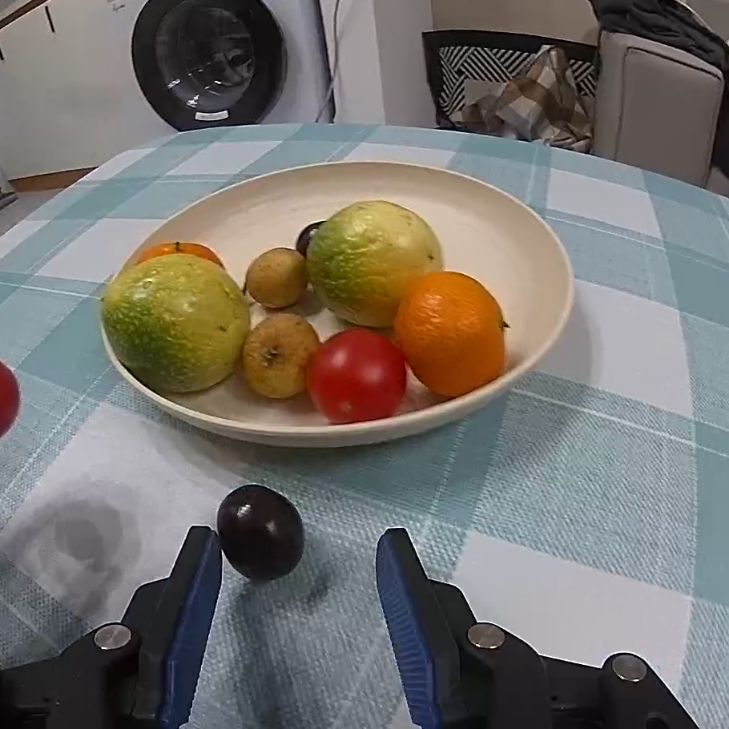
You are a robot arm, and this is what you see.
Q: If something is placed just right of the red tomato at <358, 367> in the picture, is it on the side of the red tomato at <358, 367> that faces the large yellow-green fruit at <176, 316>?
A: no
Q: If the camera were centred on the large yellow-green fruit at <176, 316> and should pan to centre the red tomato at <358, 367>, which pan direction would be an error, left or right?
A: left
